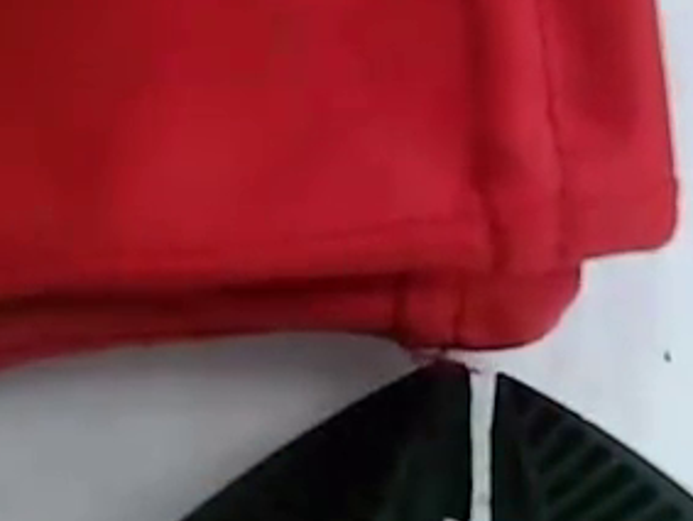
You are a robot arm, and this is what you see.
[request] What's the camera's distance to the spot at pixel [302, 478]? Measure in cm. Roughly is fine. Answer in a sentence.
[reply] Seen from the camera, the spot at pixel [302, 478] lies at a depth of 11 cm.
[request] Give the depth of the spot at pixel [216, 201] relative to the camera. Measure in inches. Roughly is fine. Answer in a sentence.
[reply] The camera is separated from the spot at pixel [216, 201] by 5 in.
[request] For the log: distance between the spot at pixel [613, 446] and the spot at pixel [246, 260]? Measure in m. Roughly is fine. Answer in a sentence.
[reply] The actual distance between the spot at pixel [613, 446] and the spot at pixel [246, 260] is close to 0.04 m.
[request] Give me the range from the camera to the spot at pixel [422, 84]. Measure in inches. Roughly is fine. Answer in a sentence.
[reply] The distance between the lens and the spot at pixel [422, 84] is 5 in.
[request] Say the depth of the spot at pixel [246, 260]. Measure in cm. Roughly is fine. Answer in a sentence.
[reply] The z-distance from the camera to the spot at pixel [246, 260] is 12 cm.
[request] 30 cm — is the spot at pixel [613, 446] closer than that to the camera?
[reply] Yep.
